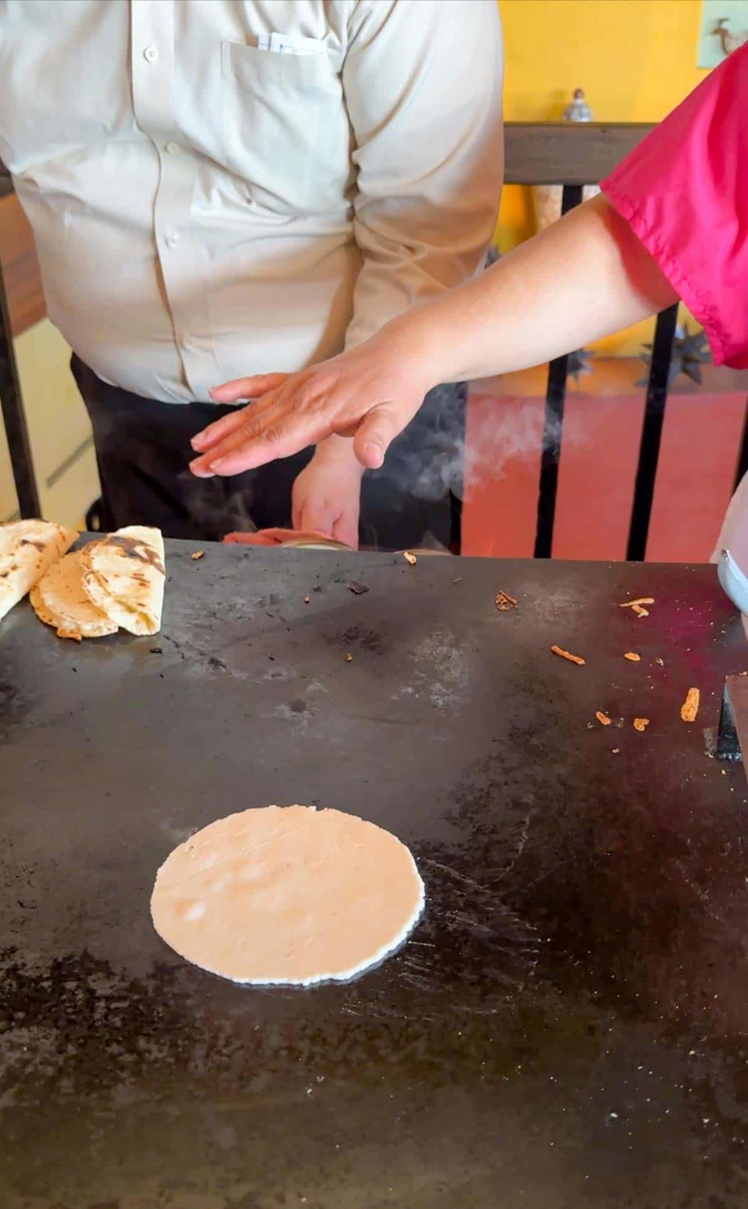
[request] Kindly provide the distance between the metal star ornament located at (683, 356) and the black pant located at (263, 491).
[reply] 155.6 cm
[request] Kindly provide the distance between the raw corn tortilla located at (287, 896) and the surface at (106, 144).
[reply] 65.0 cm
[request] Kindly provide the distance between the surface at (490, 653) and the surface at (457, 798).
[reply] 12.8 cm
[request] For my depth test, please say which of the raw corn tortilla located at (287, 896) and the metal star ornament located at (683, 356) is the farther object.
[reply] the metal star ornament
